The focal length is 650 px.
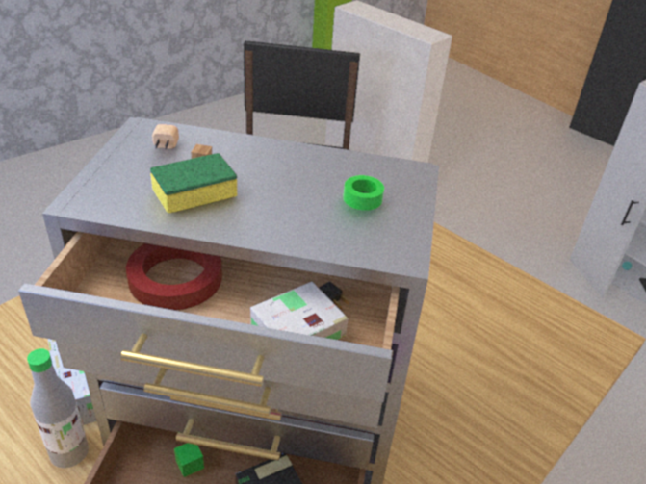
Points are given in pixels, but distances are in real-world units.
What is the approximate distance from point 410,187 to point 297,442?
0.40 metres

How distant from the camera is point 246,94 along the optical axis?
2430 mm

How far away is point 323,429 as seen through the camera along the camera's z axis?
897 mm

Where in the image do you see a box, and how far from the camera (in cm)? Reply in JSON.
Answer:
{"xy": [301, 314], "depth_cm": 73.8}

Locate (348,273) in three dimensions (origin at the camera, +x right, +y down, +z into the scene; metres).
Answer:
(0.029, 0.036, 0.726)

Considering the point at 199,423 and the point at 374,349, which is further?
the point at 199,423

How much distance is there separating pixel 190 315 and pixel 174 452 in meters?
0.46

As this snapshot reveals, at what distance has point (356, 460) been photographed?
923mm

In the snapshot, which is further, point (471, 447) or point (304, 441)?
point (471, 447)

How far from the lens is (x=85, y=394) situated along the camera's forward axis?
1.05m

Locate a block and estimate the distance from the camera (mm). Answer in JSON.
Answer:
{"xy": [189, 459], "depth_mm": 992}

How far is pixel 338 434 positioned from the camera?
2.931 feet

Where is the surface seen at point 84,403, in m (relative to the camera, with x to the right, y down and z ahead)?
(-0.390, 0.264, 1.060)

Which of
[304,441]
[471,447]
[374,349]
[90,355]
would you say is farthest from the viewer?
[471,447]

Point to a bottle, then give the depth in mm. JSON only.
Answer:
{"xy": [56, 413], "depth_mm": 945}

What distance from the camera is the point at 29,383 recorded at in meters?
1.15

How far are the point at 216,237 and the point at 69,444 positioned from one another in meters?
0.48

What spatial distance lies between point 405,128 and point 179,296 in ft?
6.95

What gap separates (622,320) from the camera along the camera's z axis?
8.349 feet

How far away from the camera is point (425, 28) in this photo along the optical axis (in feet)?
8.51
